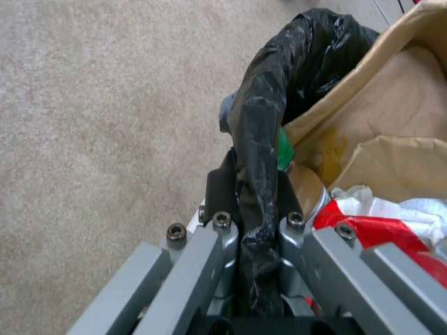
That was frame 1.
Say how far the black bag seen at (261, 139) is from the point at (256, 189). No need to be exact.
16 mm

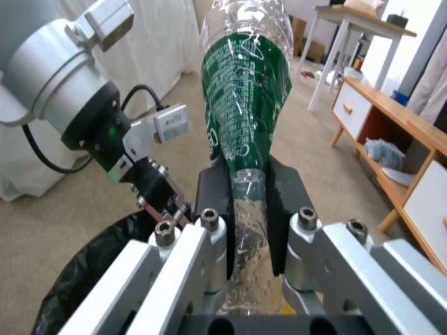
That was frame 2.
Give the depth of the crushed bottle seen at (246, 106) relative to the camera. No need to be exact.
108 mm

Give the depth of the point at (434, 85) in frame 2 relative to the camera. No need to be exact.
1652 mm

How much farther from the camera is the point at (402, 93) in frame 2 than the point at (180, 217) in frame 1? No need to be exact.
2225 mm

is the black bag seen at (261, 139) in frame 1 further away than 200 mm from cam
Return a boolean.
false

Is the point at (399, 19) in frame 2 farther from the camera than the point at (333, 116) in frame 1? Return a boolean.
true

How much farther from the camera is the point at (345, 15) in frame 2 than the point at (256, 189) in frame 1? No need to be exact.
1883 mm

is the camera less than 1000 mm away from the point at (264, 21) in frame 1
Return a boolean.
true

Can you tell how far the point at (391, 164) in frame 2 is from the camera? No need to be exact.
1172 mm

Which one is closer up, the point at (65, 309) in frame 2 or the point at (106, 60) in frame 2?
the point at (65, 309) in frame 2

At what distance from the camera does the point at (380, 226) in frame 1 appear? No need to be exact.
115 mm

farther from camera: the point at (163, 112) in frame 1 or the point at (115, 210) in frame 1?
the point at (163, 112) in frame 1

